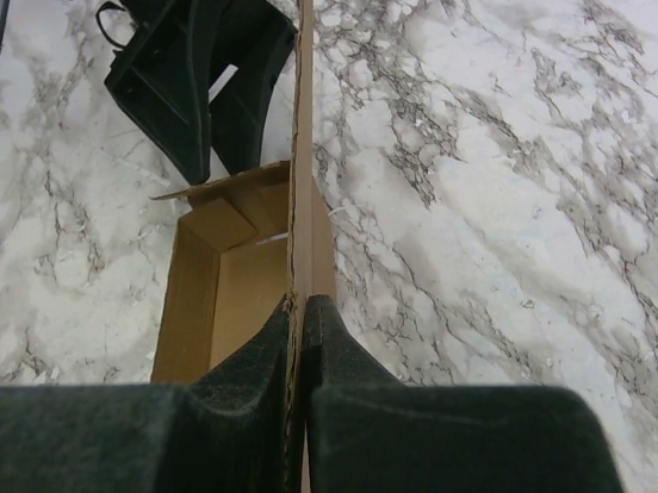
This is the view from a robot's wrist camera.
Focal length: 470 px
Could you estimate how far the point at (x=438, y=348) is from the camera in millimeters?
About 315 mm

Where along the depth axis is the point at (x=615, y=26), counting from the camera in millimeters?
About 464 mm

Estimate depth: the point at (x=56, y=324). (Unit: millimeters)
About 342 mm

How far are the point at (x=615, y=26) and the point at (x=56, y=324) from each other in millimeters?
About 573 mm

